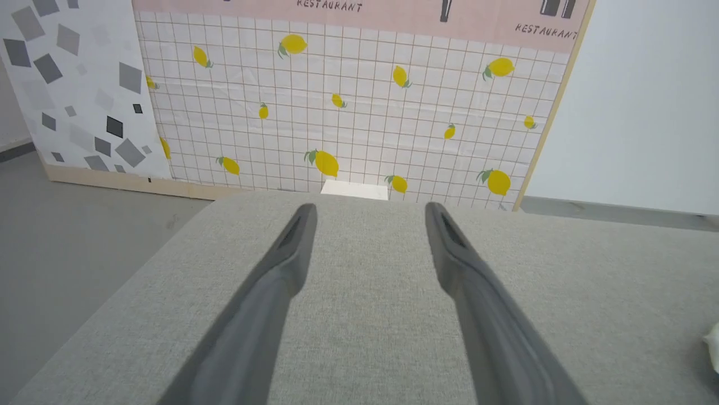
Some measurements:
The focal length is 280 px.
Input: What's the depth to point (243, 207), in cm? Return JSON.
Output: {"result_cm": 41.7}
Input: Estimate how far point (298, 163) lies from point (634, 391) in the physical scene. Use cm. Return JSON.
Output: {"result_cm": 91.9}
Input: Can you measure point (243, 207) to point (348, 265), in cm? Return JSON.
Output: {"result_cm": 20.7}
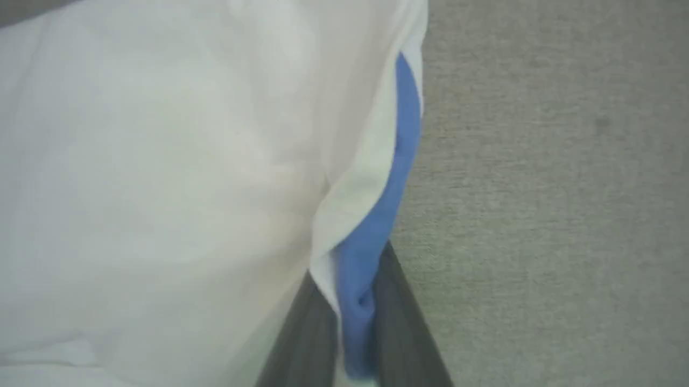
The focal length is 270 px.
Input: What's the depth to point (542, 60), in cm? Return JSON.
Output: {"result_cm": 10.3}
Input: Estimate how far point (450, 112) lies from point (469, 95) in the physical scene. Use cm. Return JSON.
Output: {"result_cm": 1.0}
Input: Can you measure point (504, 136) to point (542, 60), in cm? Return JSON.
Output: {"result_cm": 3.4}
